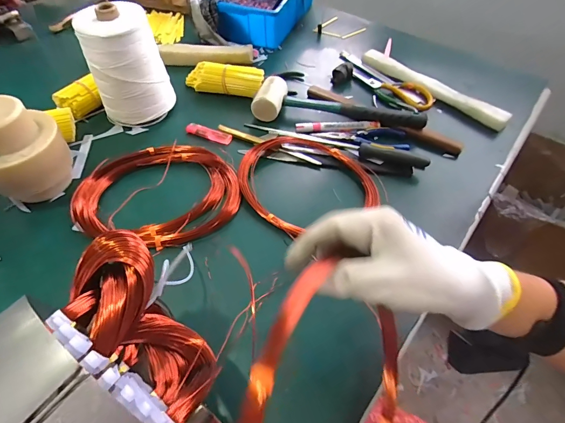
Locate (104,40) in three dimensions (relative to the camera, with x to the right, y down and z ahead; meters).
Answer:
(-0.248, -0.239, 0.466)

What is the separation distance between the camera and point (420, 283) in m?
0.232

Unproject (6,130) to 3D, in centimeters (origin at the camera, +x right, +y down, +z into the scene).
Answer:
(-33.4, -9.9, 40.8)

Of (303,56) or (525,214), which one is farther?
(525,214)

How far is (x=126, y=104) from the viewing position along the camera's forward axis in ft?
1.818

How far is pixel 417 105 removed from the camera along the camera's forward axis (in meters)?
0.607

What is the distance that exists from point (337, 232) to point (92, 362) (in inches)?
6.64

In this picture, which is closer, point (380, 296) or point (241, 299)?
point (380, 296)

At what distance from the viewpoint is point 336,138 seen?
55.7 cm

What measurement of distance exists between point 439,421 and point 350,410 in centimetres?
87.1

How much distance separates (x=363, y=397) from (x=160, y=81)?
0.543 metres

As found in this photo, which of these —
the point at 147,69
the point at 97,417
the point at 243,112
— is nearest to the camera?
the point at 97,417

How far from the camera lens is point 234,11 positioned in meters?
0.692

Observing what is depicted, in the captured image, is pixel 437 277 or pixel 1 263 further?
pixel 1 263

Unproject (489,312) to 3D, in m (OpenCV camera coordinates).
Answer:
(0.147, 0.071, 0.244)

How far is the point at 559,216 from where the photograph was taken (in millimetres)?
1247

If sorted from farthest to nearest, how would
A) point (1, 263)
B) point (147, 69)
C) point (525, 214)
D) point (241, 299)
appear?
point (525, 214)
point (147, 69)
point (1, 263)
point (241, 299)

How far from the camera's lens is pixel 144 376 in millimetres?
290

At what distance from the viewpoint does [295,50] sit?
2.436 ft

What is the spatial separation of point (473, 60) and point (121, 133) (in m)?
0.851

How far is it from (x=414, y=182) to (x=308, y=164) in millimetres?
167

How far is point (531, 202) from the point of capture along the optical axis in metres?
1.251

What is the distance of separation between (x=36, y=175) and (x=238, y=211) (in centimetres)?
25.7
